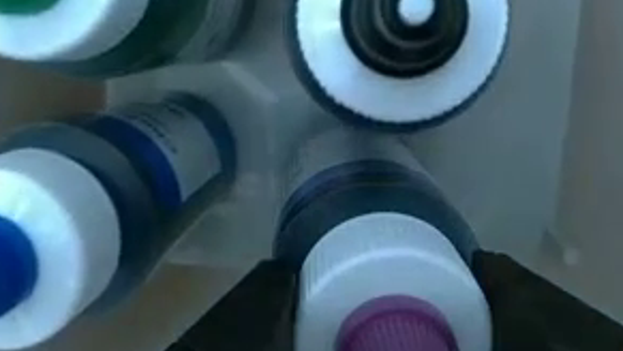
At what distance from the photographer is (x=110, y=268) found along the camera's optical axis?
0.347 ft

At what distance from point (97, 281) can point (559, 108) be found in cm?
13.0

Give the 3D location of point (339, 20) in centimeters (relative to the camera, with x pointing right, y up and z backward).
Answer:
(0.4, 2.2, -9.6)

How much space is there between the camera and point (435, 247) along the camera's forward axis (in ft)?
0.30

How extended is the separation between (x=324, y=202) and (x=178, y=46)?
3.9cm

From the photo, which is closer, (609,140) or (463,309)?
(463,309)

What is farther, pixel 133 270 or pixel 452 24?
pixel 133 270

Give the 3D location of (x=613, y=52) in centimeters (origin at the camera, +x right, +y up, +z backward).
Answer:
(7.1, 2.9, -16.2)

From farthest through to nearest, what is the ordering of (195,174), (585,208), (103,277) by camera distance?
(585,208), (195,174), (103,277)

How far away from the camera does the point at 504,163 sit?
18.7 centimetres

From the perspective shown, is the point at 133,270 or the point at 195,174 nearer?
the point at 133,270

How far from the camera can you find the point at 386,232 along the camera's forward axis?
0.304 feet

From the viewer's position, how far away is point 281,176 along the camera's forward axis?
0.19 m

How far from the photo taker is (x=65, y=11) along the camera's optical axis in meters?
0.09

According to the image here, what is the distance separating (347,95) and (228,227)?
0.11m

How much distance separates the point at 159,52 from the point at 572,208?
0.391 ft

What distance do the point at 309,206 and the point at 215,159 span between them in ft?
0.19

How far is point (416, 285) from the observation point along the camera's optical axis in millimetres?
89

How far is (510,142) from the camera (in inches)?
7.29

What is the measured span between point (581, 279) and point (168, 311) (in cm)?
10.6

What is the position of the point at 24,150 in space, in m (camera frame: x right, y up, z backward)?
(-0.044, 0.004, -0.107)

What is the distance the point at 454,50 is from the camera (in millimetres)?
96

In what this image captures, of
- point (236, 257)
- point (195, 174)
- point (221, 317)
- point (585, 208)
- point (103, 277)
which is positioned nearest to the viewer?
point (221, 317)
